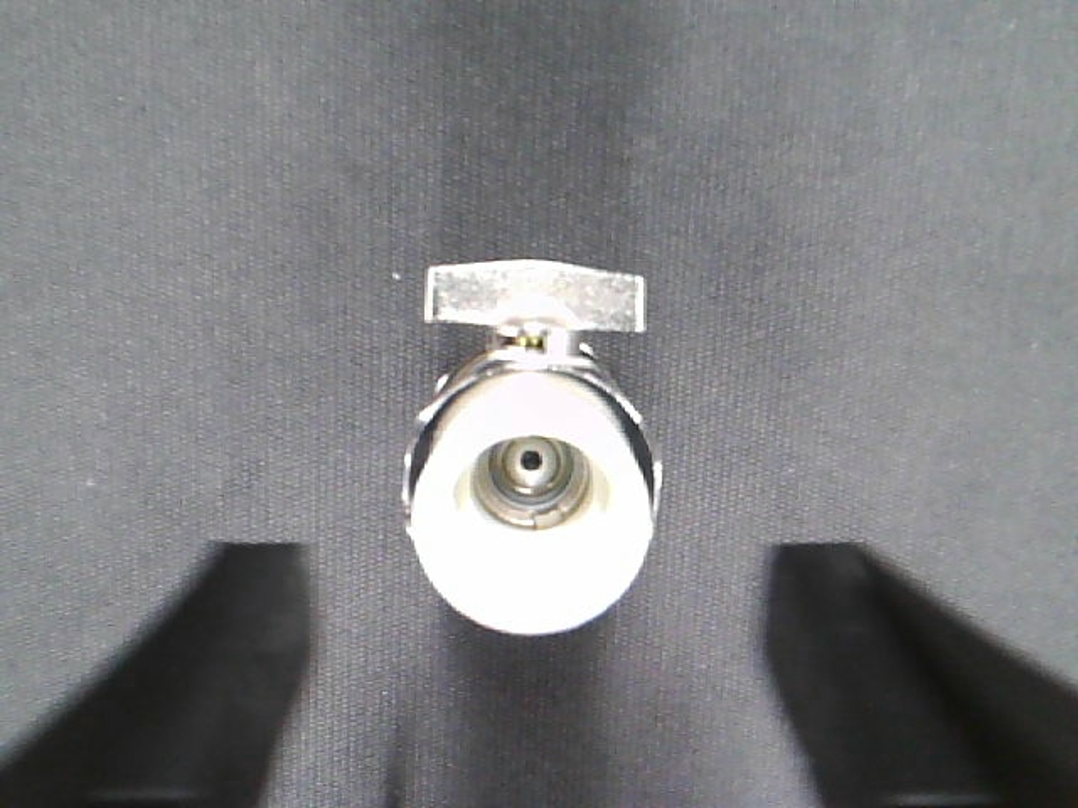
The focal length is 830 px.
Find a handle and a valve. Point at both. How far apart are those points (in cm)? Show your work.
Handle: at (533, 300), depth ≈ 17.4 cm
Valve: at (531, 514), depth ≈ 17.6 cm
Offset in the image plane ≈ 4.5 cm
Depth offset = 17.6 - 17.4 = 0.2 cm
Total distance = √(offset in the image plane² + depth offset²) = √(4.5² + 0.2²) = 4.5 cm
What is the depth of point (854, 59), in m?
0.21
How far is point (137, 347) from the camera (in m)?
0.22
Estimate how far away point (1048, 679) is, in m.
0.08
